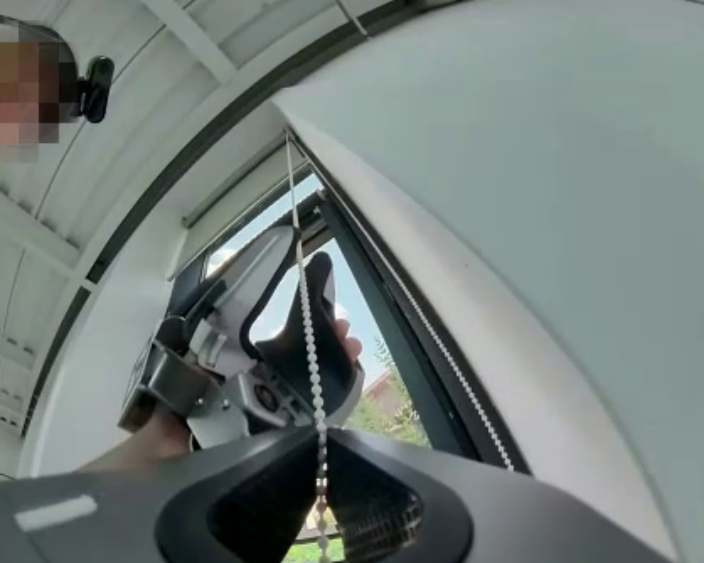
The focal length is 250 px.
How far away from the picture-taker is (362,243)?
47.8 cm

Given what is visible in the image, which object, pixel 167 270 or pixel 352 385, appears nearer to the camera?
pixel 352 385

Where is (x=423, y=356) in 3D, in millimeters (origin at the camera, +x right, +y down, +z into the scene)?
(95, 97, 321)

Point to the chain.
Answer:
(307,337)

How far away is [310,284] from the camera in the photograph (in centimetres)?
17.4

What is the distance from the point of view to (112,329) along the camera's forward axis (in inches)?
21.61

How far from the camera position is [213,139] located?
1.112 meters

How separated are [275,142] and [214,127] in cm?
34.5

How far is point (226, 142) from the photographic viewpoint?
1.067m

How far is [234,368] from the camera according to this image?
142 millimetres

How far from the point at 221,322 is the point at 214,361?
25 mm

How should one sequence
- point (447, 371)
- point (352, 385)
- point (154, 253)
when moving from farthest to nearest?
point (154, 253), point (447, 371), point (352, 385)

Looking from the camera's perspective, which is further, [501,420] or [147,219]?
[147,219]

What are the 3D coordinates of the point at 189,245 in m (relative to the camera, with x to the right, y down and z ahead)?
(-0.722, -0.176, 1.010)

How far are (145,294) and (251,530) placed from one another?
0.980 metres

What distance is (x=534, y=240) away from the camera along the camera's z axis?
6.7cm

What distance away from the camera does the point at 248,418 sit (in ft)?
0.352

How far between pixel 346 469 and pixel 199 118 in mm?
1460
